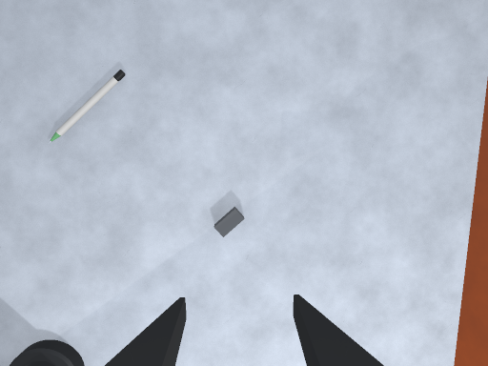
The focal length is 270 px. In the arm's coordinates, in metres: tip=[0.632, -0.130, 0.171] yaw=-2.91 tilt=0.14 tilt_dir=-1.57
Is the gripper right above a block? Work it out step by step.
Block: at (229, 221)
Going straight down, the gripper lands at: (233, 219)
Offset right in the image ~ -0.005 m
Offset up in the image ~ -0.003 m
Image right, in the arm's axes = (cos(yaw), sin(yaw)) = (cos(-2.91), sin(-2.91)) = (-0.973, -0.230)
Image up, in the arm's axes = (-sin(yaw), cos(yaw)) = (0.230, -0.973)
Move = offset right * image right + offset up * image up = -0.005 * (-0.973, -0.230) + (-0.003) * (0.230, -0.973) = (0.004, 0.004) m
New position = tip + move = (0.632, -0.130) + (0.004, 0.004) = (0.636, -0.126) m
Length of the move = sqrt(0.004**2 + 0.004**2) = 0.006 m
Lined up (within 0.02 m)? 0.006 < 0.02, so yes
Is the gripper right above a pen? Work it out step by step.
Pen: at (88, 105)
Going straight down, the gripper lands at: (233, 219)
Offset right in the image ~ -0.174 m
Offset up in the image ~ 0.145 m
Image right, in the arm's axes = (cos(yaw), sin(yaw)) = (cos(-2.91), sin(-2.91)) = (-0.973, -0.230)
Image up, in the arm's axes = (-sin(yaw), cos(yaw)) = (0.230, -0.973)
Move = offset right * image right + offset up * image up = -0.174 * (-0.973, -0.230) + 0.145 * (0.230, -0.973) = (0.203, -0.101) m
New position = tip + move = (0.632, -0.130) + (0.203, -0.101) = (0.835, -0.231) m
Length of the move = sqrt(0.203**2 + (-0.101)**2) = 0.227 m
Lined up (within 0.02 m)? 0.227 >= 0.02, so no
